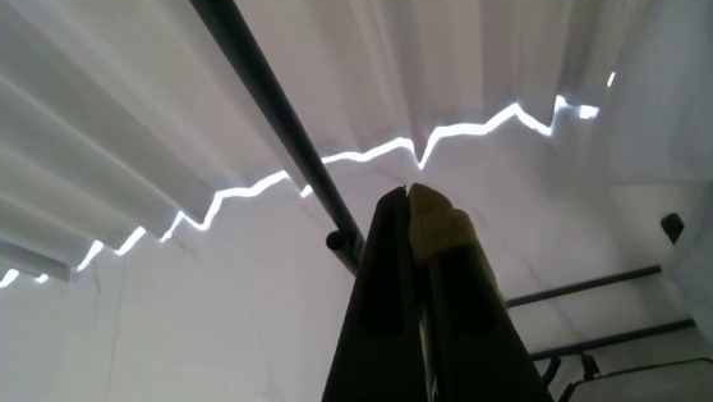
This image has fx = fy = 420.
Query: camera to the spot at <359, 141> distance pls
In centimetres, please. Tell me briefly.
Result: Maybe 135.8 centimetres.
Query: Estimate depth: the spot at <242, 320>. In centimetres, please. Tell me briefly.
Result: Roughly 127.5 centimetres from the viewpoint.
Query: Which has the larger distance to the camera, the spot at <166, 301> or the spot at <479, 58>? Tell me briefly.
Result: I think the spot at <166, 301>.
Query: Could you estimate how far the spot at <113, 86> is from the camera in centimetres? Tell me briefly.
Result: 104.1 centimetres.
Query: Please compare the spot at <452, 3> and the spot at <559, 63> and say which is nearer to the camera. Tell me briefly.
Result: Pretty sure it's the spot at <452, 3>.
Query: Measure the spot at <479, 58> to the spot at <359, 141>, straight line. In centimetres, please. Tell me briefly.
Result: Looks like 44.5 centimetres.
